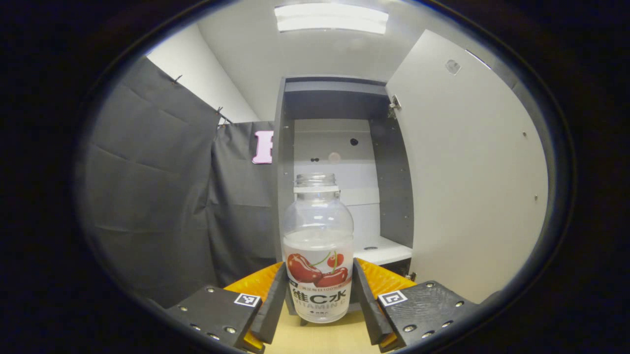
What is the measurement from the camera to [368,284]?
0.088 meters

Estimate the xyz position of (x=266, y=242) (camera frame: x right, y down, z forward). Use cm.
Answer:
(-35.5, 51.2, 104.8)

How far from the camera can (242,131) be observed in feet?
4.309

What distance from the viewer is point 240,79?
7.051 feet

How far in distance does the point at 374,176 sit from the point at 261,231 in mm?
882

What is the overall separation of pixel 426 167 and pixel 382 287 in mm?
364

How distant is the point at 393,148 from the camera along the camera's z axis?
507 millimetres

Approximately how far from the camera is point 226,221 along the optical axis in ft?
3.273

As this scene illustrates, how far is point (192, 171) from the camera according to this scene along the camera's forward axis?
35.90 inches

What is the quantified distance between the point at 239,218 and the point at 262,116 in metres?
3.344

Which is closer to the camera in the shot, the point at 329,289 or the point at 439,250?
the point at 329,289

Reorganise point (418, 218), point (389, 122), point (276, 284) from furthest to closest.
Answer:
point (389, 122) → point (418, 218) → point (276, 284)

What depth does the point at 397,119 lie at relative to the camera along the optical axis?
0.436m

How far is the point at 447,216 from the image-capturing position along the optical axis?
0.814ft

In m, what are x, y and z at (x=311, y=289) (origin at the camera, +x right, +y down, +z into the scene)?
(-0.002, 0.103, 0.102)

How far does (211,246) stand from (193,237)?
0.597ft

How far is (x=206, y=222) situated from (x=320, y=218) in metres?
1.191

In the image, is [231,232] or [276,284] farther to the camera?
[231,232]

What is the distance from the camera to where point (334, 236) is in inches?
4.48

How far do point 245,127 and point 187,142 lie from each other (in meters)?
0.616

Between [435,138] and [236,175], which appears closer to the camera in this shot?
[435,138]

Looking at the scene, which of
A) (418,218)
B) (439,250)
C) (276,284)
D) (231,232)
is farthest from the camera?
(231,232)

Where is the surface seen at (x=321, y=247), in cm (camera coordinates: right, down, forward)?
(0.5, 5.6, 10.8)
